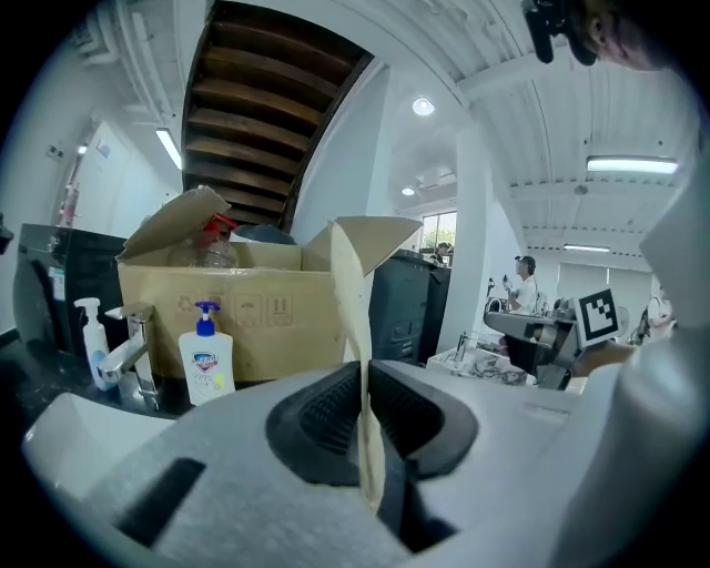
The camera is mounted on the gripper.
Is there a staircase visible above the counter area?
Yes, a dark brown one.
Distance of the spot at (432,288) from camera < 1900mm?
yes
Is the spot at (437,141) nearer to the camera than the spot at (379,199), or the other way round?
the spot at (379,199)
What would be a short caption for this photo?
Gripper working near a sink and cardboard box
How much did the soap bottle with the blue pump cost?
I can't tell from the photo.
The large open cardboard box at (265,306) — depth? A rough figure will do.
294mm
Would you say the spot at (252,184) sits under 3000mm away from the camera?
yes
